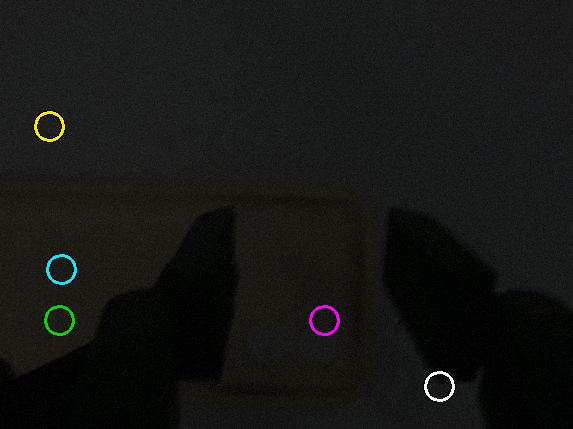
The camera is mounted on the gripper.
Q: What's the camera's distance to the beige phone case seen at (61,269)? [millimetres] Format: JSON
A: {"estimate_mm": 152}
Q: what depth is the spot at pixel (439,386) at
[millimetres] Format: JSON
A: {"estimate_mm": 157}
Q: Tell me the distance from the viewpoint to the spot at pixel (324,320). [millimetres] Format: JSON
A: {"estimate_mm": 156}
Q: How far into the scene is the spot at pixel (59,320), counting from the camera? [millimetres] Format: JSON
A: {"estimate_mm": 152}
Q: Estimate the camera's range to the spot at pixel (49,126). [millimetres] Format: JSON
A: {"estimate_mm": 152}
